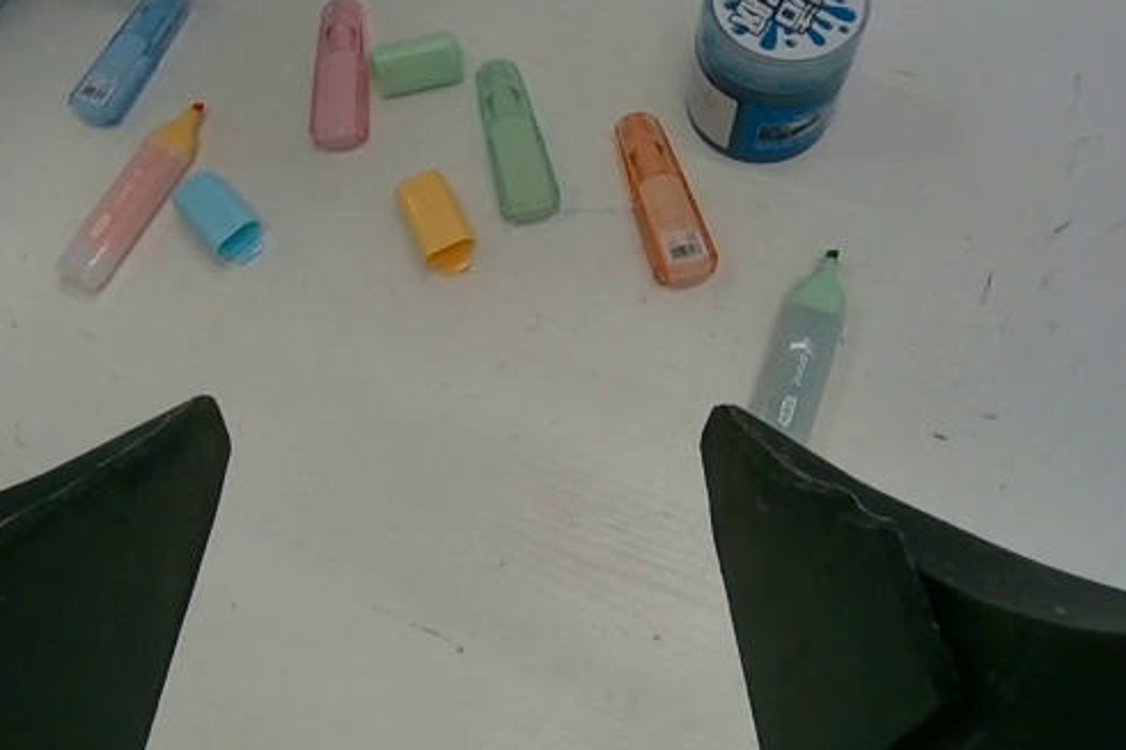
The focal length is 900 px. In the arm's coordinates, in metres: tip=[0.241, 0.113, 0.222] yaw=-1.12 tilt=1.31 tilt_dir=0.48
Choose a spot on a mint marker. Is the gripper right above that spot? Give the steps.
Mint marker: at (803, 352)
Spot straight below the gripper: (541, 594)
Offset right in the image ~ 0.104 m
Offset up in the image ~ 0.089 m
Image right, in the arm's axes = (cos(yaw), sin(yaw)) = (cos(-1.12), sin(-1.12)) = (0.436, -0.900)
Image up, in the arm's axes = (-sin(yaw), cos(yaw)) = (0.900, 0.436)
Move = offset right * image right + offset up * image up = 0.104 * (0.436, -0.900) + 0.089 * (0.900, 0.436) = (0.125, -0.055) m
Goal = tip + move = (0.241, 0.113) + (0.125, -0.055) = (0.366, 0.058) m
Distance to move = sqrt(0.125**2 + (-0.055)**2) = 0.137 m
Lined up (within 0.02 m)? 0.137 >= 0.02, so no
